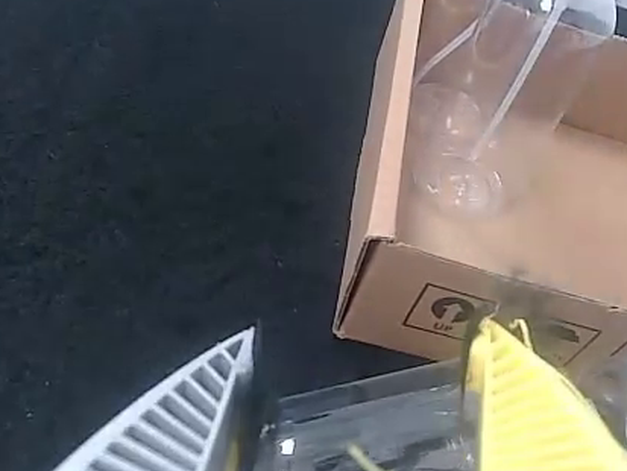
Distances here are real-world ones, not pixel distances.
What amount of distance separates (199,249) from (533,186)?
0.500 ft

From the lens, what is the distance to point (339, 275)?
0.246 m

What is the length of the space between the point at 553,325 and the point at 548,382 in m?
0.095

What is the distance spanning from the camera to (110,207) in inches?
9.62

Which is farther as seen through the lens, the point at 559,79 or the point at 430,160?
the point at 430,160

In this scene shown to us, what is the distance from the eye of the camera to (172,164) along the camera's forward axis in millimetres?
263

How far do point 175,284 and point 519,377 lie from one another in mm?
139

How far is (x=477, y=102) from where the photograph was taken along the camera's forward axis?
0.937 feet

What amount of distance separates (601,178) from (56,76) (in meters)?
0.241

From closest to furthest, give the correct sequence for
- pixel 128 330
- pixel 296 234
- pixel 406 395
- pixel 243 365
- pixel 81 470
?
pixel 81 470 < pixel 243 365 < pixel 406 395 < pixel 128 330 < pixel 296 234

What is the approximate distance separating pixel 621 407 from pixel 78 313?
0.165 m

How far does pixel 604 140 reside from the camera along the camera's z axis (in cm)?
33.5

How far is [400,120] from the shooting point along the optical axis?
0.743 feet

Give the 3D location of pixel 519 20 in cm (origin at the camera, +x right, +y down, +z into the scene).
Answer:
(7.4, -7.7, 24.6)

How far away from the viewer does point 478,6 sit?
26.6cm

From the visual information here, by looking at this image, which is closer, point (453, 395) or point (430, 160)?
point (453, 395)

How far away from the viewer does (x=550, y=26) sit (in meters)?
0.233

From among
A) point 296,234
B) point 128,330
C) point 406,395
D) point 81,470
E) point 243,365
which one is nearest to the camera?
point 81,470

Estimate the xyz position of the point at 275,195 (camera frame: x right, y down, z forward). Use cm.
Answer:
(-1.4, -1.5, 26.4)

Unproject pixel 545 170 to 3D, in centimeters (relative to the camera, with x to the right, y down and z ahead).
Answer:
(10.5, -2.9, 31.0)

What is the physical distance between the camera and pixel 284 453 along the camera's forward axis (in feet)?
0.535

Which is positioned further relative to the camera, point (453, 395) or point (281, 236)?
point (281, 236)

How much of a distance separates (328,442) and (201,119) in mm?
158
